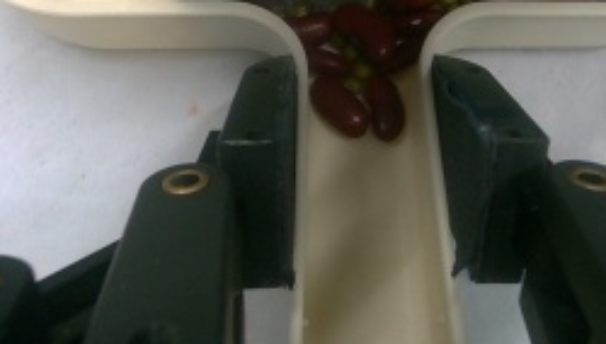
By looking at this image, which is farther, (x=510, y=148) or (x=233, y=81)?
(x=233, y=81)

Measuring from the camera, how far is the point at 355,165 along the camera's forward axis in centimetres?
10.3

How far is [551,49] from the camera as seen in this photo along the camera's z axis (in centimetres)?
12.1

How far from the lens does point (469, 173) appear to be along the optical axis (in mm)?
76

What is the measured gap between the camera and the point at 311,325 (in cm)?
9.5

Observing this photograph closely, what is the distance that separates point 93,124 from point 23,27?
32 mm

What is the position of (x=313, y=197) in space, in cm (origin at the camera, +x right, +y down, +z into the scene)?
(0.2, 0.5, 10.2)

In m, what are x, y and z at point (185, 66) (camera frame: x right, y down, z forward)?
(-0.027, -0.025, 0.124)

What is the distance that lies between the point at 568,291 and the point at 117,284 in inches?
1.97

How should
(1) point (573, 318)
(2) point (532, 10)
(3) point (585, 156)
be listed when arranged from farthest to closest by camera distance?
1. (3) point (585, 156)
2. (2) point (532, 10)
3. (1) point (573, 318)

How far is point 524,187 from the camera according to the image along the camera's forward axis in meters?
0.070

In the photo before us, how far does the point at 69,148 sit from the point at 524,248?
0.097m

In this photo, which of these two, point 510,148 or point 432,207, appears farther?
point 432,207

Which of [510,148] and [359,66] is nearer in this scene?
[510,148]

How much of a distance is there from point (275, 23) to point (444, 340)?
2.49 inches

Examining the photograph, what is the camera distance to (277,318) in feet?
0.332

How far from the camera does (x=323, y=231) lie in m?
0.100

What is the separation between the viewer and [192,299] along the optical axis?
0.051m

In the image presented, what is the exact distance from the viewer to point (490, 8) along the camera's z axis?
9.2cm

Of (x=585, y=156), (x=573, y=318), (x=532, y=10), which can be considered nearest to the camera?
(x=573, y=318)

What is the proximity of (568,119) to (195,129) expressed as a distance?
0.085 meters

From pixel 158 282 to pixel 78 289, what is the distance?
0.017m

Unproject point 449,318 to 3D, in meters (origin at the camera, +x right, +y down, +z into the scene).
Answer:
(0.025, 0.025, 0.091)
